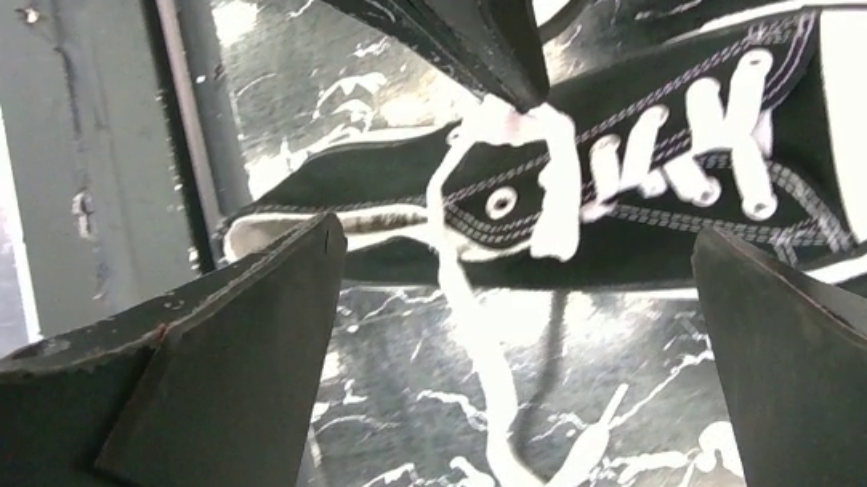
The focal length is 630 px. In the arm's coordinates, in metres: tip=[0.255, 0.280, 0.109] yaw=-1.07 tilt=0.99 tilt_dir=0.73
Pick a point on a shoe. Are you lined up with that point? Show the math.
Shoe: pixel (835, 130)
Where the gripper would land, going straight down: (546, 237)
Gap right in the image ≈ 0.078 m
Gap up in the image ≈ 0.030 m
Image right, in the arm's axes = (cos(yaw), sin(yaw)) = (cos(-1.07), sin(-1.07)) = (0.480, -0.877)
Image up, in the arm's axes = (-sin(yaw), cos(yaw)) = (0.877, 0.480)
Move = gap right × image right + gap up × image up = 0.078 × (0.480, -0.877) + 0.030 × (0.877, 0.480) = (0.064, -0.054) m
Target = tip + move = (0.255, 0.280) + (0.064, -0.054) = (0.319, 0.226) m
Length of the move = √(0.064² + (-0.054)²) = 0.084 m
Lined up (within 0.02 m)? 0.084 ≥ 0.02, so no
